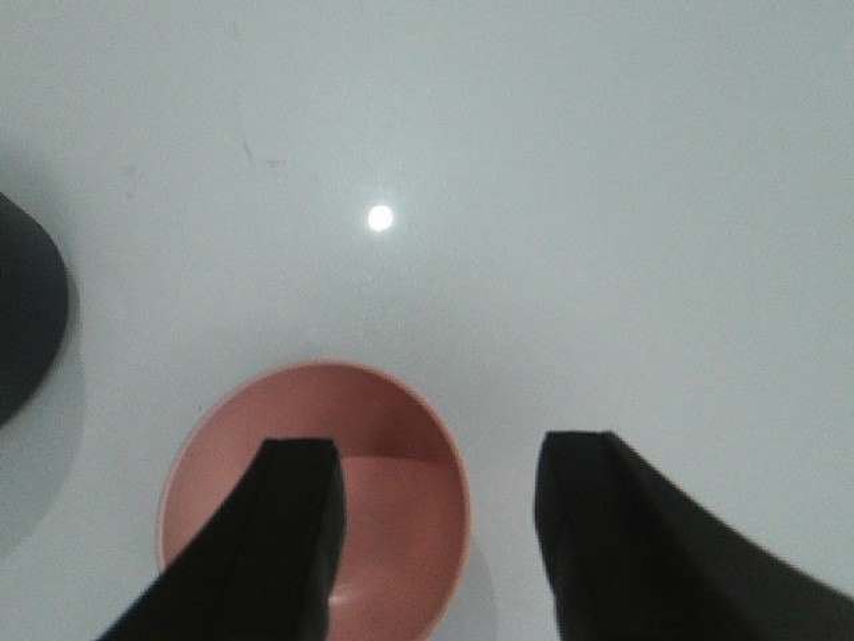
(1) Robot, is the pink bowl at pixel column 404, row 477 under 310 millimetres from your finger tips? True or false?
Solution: True
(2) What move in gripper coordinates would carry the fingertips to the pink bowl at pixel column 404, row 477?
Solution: Left: 13 millimetres / down: 115 millimetres / forward: 165 millimetres
